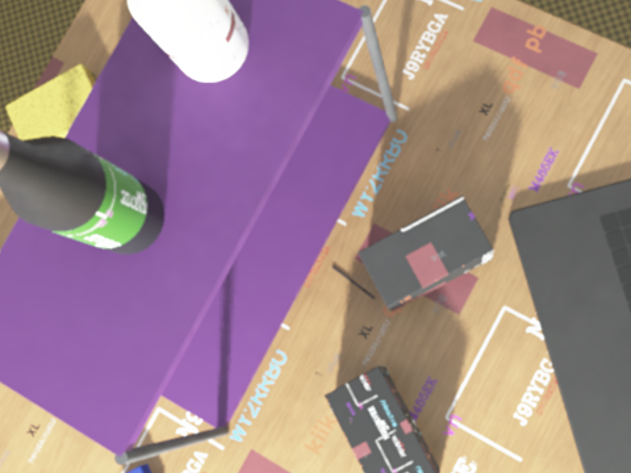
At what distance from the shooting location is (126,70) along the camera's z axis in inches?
27.67

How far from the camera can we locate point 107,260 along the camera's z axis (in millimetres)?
680

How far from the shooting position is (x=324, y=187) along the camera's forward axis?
3.123 ft

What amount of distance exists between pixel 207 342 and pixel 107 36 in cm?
39.9

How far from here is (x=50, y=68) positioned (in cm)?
104.7

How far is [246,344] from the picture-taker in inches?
36.98

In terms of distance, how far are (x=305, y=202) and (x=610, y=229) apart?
1.075 feet

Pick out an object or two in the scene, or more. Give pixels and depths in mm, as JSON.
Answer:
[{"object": "bottle", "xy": [184, 9], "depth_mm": 576}, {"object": "box", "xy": [426, 254], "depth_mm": 863}]

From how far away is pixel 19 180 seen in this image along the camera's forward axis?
49.3 cm

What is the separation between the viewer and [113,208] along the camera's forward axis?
1.910 ft

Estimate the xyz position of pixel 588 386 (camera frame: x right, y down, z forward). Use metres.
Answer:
(0.279, 0.154, 0.876)

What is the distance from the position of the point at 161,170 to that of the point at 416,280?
30.3 centimetres

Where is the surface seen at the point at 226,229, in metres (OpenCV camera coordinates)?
(-0.070, -0.006, 0.668)

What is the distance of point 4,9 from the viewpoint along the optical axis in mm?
2083
